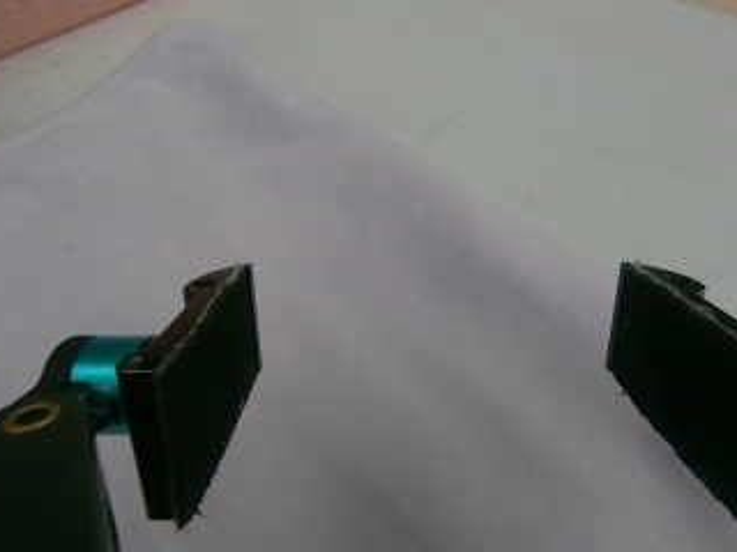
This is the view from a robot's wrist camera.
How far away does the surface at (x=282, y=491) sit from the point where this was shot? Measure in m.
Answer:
0.147 meters
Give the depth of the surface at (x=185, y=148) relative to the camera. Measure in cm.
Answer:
24.6 centimeters
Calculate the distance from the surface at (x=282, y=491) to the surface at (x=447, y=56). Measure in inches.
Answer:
9.3 inches
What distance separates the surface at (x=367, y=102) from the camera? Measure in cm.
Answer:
25.6 centimeters
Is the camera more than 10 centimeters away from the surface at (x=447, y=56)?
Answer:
yep
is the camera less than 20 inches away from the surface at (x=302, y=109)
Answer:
yep
